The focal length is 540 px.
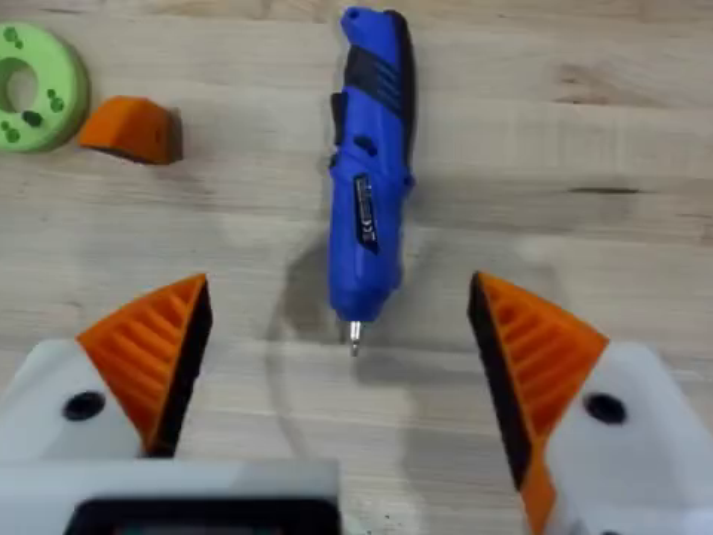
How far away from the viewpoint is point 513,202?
383mm

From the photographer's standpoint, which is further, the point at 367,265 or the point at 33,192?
the point at 33,192

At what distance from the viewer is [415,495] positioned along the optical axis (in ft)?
1.309

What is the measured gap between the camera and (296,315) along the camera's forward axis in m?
0.391

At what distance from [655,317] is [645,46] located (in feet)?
0.606

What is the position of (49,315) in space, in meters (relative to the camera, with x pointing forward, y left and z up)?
(0.393, 0.227, -0.036)

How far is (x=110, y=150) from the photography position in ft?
1.047

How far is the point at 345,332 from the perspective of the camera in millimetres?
391

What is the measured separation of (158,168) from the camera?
0.384 meters

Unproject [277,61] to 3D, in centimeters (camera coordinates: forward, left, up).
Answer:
(37.8, 5.6, 14.5)

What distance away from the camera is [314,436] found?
397mm

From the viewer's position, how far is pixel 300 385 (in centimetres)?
39.4

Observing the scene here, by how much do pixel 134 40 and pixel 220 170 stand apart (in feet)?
0.363

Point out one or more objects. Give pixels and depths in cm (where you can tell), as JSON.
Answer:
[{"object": "blue screwdriver", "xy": [369, 179], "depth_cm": 34.2}, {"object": "lime-green ring", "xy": [20, 83]}]

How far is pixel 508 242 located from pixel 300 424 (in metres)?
0.197

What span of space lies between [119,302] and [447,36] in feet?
0.987

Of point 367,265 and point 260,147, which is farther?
point 260,147

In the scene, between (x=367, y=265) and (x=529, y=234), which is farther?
(x=529, y=234)
